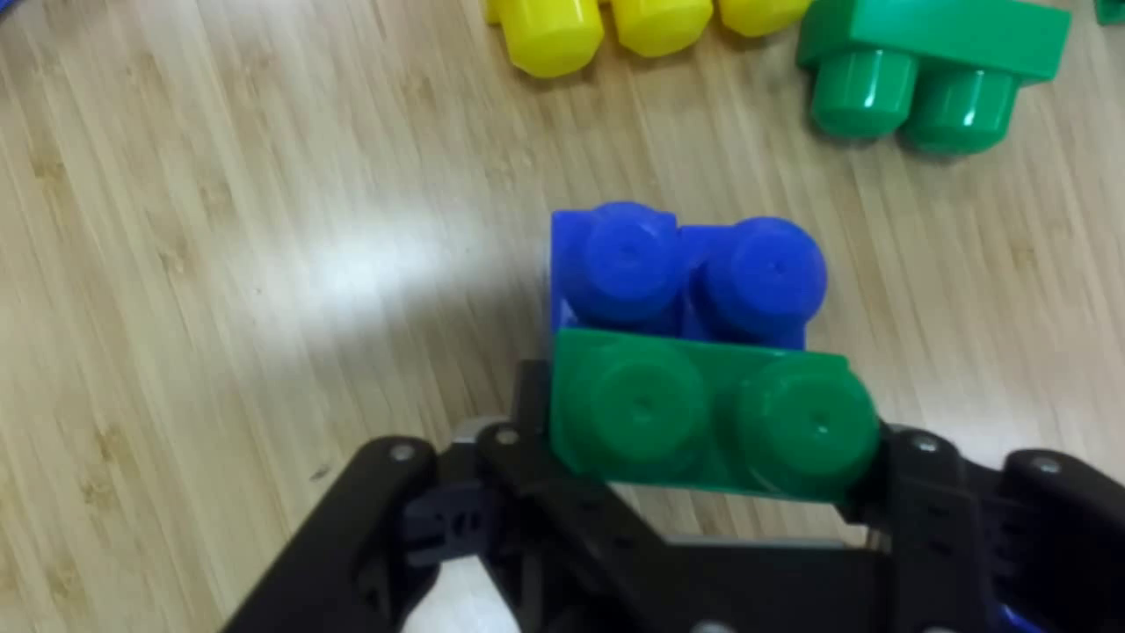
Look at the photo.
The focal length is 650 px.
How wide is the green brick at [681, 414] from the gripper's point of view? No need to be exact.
approx. 1 inch

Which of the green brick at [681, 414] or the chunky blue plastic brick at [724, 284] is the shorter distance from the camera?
the green brick

